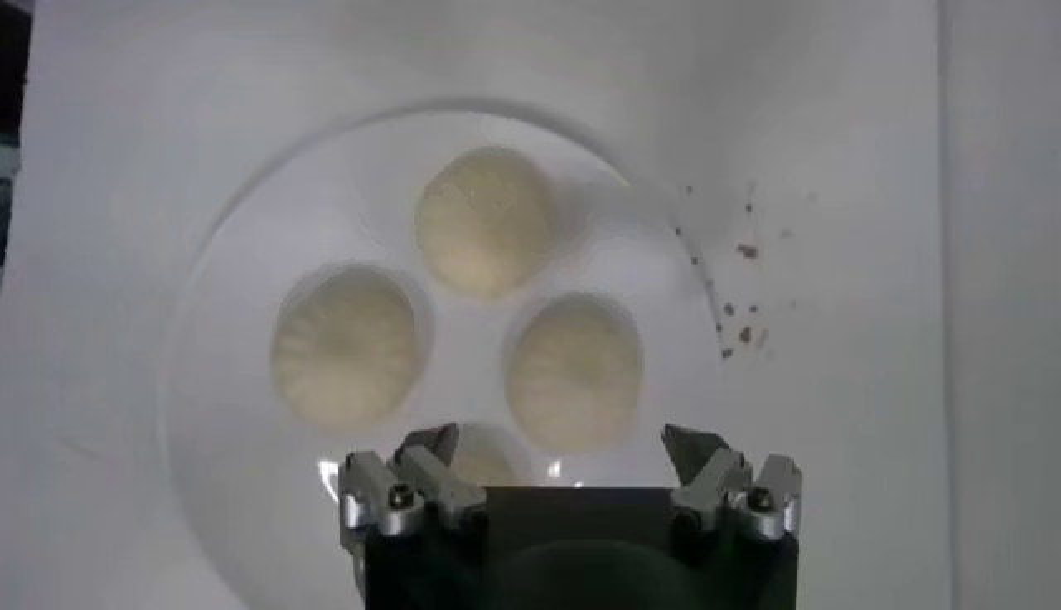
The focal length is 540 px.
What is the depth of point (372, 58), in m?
0.326
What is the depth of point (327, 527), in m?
0.308
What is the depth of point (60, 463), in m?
0.294
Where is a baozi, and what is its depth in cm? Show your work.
Position in the image: (574, 368)
Edge pixels: (573, 295), (573, 453)
Span in pixels = 453 − 295 = 158 px
True span ≈ 9.5 cm
Distance from the camera = focal length × true span / span in pixels = 540 × 9.5 / 158 = 32.5 cm
